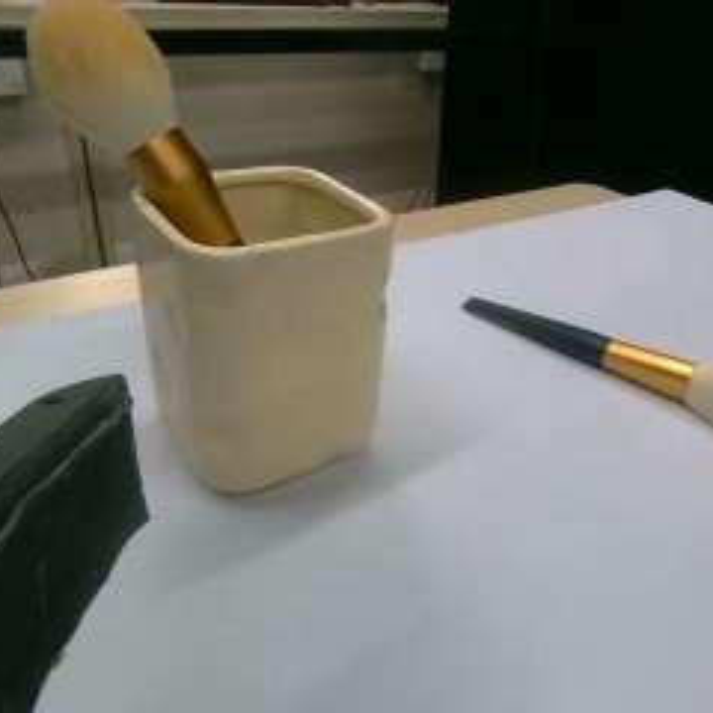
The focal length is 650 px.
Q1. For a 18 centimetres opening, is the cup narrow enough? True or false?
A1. True

